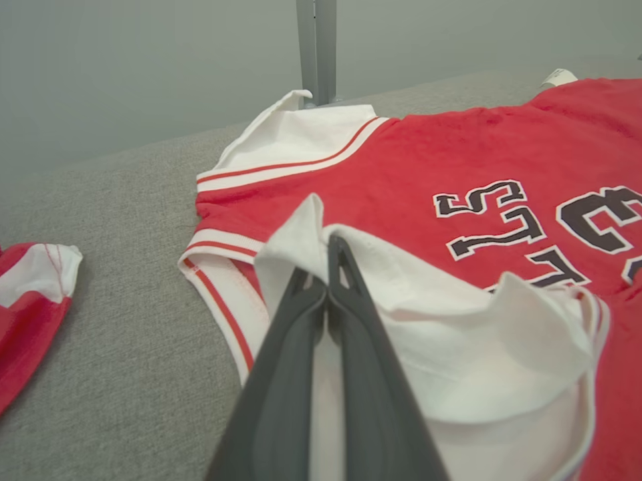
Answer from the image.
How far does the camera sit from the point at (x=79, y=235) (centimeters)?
21.1 cm.
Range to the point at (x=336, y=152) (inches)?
9.8 in.
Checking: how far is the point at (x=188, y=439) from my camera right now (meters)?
0.129 m.
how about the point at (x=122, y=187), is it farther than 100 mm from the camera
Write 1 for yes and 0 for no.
1
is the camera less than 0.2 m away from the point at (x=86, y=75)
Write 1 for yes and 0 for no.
0
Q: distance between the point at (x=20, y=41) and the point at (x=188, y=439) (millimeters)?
585 mm.
